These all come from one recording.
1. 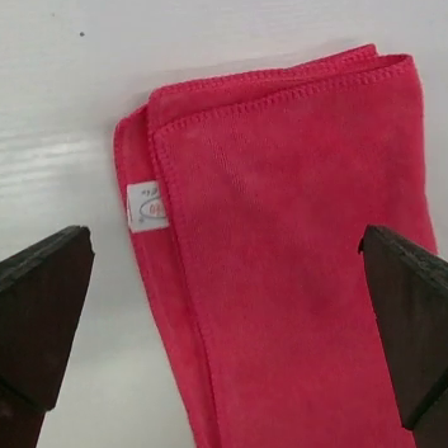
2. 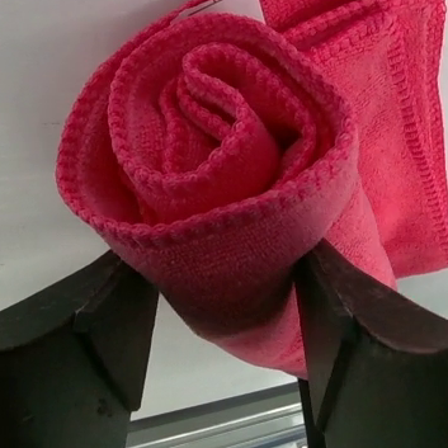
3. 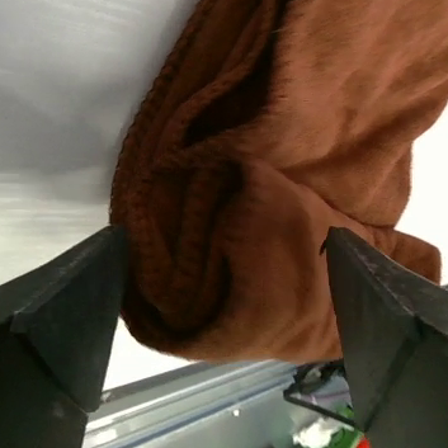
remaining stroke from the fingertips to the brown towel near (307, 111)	43 millimeters.
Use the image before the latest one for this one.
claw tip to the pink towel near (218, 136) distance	50 millimeters.
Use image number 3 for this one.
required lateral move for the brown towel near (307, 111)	Right.
